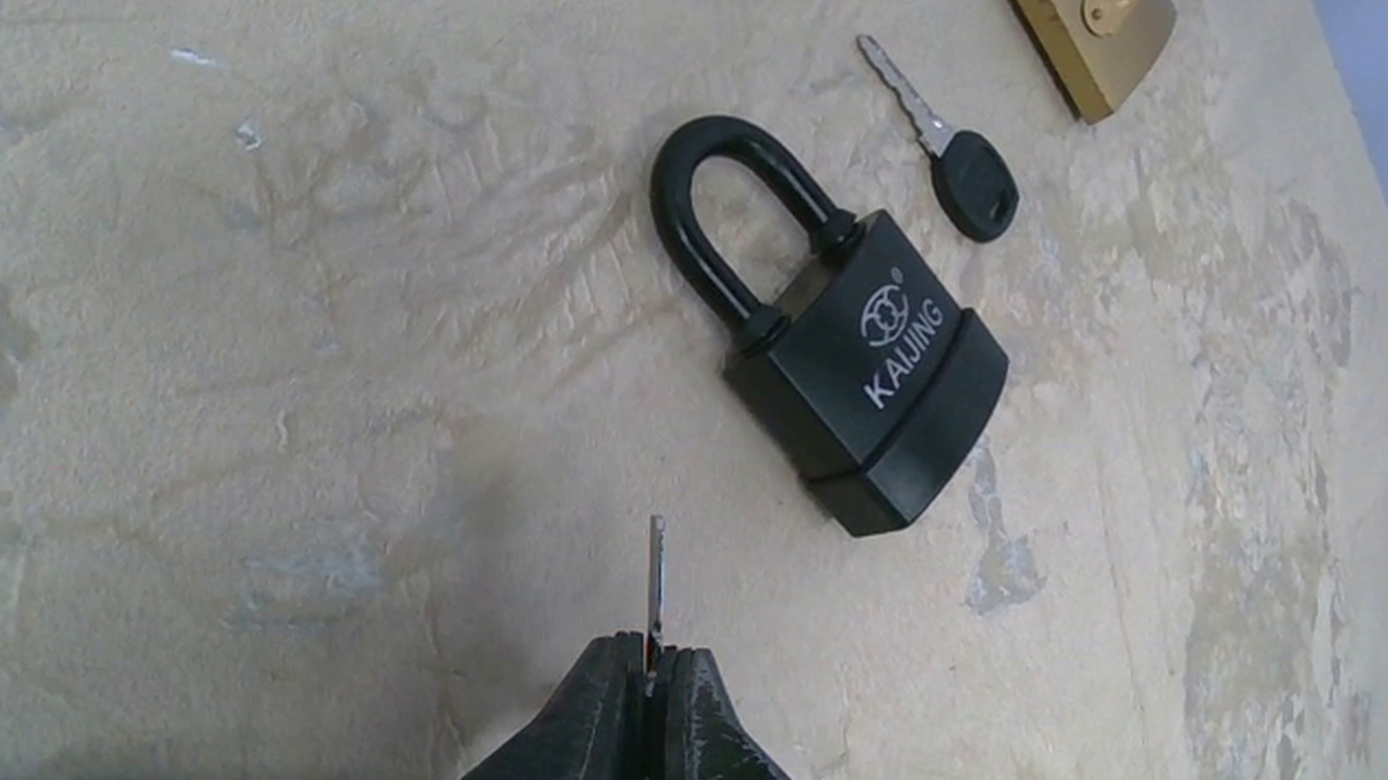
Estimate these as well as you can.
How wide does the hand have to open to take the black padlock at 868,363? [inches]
2.0 inches.
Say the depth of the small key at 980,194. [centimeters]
25.4 centimeters.
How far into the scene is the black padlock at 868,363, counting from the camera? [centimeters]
19.2 centimeters.
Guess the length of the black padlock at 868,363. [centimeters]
8.9 centimeters.
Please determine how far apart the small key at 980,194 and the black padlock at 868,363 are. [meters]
0.092 meters.
